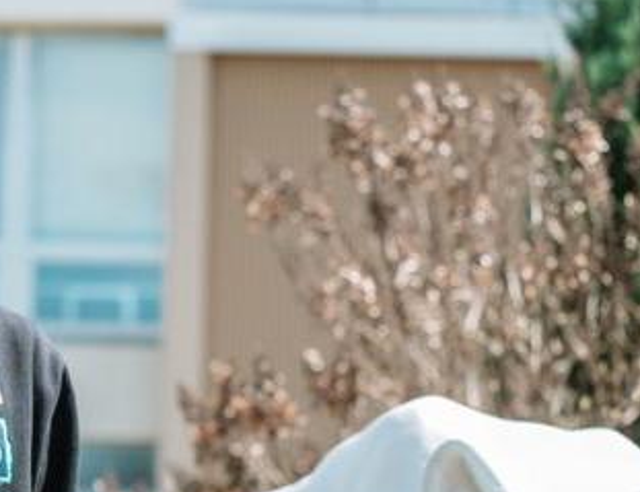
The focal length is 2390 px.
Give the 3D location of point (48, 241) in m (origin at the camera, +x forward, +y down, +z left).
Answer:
(13.20, -0.02, 1.50)

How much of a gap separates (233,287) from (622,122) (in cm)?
485

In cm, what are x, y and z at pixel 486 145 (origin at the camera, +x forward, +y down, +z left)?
(733, -31, -51)

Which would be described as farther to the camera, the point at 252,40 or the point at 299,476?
the point at 252,40

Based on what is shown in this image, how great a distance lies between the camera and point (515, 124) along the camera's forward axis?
7499 millimetres

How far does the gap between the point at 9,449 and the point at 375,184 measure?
3.99 m

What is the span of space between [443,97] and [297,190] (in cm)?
57

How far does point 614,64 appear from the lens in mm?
8666

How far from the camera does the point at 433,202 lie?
7.21m

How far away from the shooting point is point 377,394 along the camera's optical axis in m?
6.75

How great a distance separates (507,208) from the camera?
7390 mm

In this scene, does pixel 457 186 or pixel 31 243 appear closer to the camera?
pixel 457 186

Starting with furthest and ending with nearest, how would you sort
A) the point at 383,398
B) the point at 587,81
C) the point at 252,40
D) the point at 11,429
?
the point at 252,40, the point at 587,81, the point at 383,398, the point at 11,429

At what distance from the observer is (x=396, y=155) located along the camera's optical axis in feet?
23.0

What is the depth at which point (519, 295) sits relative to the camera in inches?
266

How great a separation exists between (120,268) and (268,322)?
1.05m

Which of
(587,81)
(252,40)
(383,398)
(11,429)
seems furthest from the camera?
(252,40)

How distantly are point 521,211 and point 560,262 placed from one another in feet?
1.46

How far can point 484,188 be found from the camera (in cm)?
719

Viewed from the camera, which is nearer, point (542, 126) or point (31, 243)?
point (542, 126)

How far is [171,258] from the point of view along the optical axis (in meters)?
12.7

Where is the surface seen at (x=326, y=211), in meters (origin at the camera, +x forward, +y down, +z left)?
(7.14, -0.10, -0.02)

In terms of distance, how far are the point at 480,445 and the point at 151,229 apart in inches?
377
